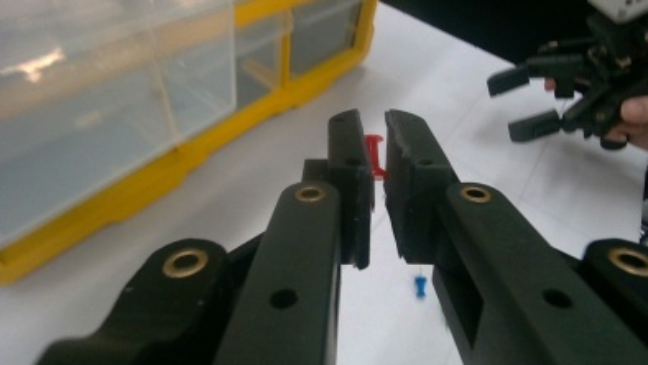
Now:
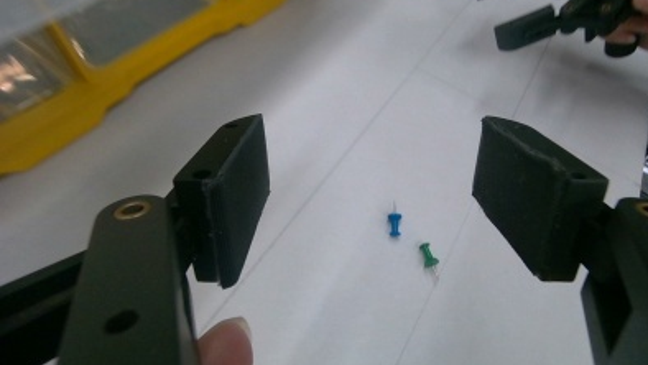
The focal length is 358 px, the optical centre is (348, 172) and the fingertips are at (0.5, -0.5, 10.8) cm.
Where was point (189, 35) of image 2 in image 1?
[255, 115]
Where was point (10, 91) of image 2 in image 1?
[122, 156]
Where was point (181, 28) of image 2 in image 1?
[249, 110]
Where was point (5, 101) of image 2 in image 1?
[117, 164]
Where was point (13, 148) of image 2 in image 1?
[119, 202]
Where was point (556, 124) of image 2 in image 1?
[560, 206]
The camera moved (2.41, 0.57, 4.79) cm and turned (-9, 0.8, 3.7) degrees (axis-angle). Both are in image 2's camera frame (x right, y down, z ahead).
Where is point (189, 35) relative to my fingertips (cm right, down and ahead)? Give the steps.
In image 1: (255, 115)
Lens distortion: small
Corrected for the turn = (255, 115) rotated by (9, -0.8, -3.7) degrees = (241, 62)
Shift in x = 241 - 189 = 52 px
Pixels from centre = 241 - 348 = -107 px
Depth = (focal length · move right - pixels from centre · move ahead) / shift = (358 · 2.41 - (-107) · 4.79) / 52 = (862.78 - (-512.53)) / 52 = 1375.31 / 52 = 26.4 cm
Right of the camera ≈ -11.9 cm
Down from the camera ≈ -10.3 cm
From the fingertips = (right, down, depth) - fingertips = (-11.9, -10.3, 26.4) - (0.5, -0.5, 10.8) = (-12.4, -9.8, 15.6) cm
Is that point where the fingertips would close? no
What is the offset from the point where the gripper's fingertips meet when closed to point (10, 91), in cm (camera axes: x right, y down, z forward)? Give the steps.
In image 1: (122, 156)
Lens distortion: small
Corrected for the turn = (122, 156) rotated by (9, -0.8, -3.7) degrees = (109, 114)
Shift in x = 109 - 10 = 99 px
Pixels from centre = 109 - 348 = -239 px
Depth = (focal length · move right - pixels from centre · move ahead) / shift = (358 · 2.41 - (-239) · 4.79) / 99 = (862.78 - (-1144.81)) / 99 = 2007.59 / 99 = 20.3 cm
Right of the camera ≈ -19.4 cm
Down from the camera ≈ -4.7 cm
From the fingertips = (right, down, depth) - fingertips = (-19.4, -4.7, 20.3) - (0.5, -0.5, 10.8) = (-19.9, -4.2, 9.5) cm
Is that point where the fingertips would close? no
